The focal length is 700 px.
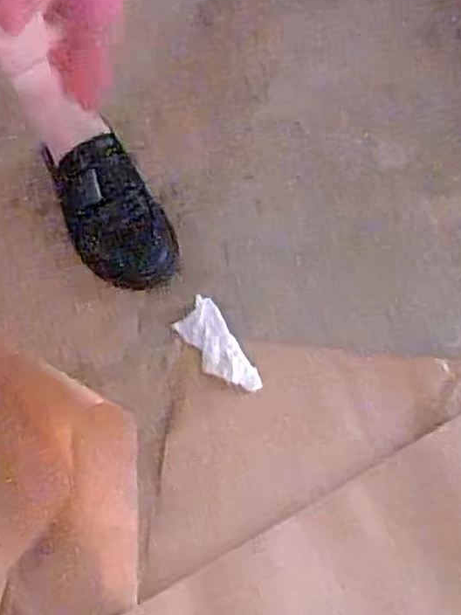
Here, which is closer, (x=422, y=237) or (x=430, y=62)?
(x=422, y=237)

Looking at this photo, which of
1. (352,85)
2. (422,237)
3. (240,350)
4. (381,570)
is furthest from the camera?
(352,85)

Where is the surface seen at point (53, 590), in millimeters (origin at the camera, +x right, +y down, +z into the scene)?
(-136, 218, 525)

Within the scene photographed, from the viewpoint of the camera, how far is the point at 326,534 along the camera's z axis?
55.3cm

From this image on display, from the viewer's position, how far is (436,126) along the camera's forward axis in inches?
31.31

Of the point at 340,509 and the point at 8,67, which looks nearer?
the point at 340,509

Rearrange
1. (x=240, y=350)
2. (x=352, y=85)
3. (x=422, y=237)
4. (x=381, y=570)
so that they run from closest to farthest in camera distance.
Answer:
1. (x=381, y=570)
2. (x=240, y=350)
3. (x=422, y=237)
4. (x=352, y=85)

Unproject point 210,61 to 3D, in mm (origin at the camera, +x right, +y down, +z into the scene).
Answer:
(-23, -275, 784)

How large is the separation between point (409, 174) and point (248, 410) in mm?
333

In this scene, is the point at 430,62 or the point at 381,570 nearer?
the point at 381,570

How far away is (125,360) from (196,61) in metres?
0.359

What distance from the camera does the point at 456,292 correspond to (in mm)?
692

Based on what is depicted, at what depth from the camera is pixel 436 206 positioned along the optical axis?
29.35 inches

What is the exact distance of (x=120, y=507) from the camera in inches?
22.35

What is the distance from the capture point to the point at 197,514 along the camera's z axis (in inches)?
22.26

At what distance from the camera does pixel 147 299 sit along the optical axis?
654 mm

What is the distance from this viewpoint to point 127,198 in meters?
0.676

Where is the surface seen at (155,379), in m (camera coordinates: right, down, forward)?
(-0.067, 0.065, 0.622)

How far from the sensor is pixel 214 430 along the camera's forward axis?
60.2 centimetres

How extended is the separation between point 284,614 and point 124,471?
170 mm

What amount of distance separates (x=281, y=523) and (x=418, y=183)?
39.7 centimetres

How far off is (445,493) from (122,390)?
28.3 cm

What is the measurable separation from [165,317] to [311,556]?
24.4 centimetres
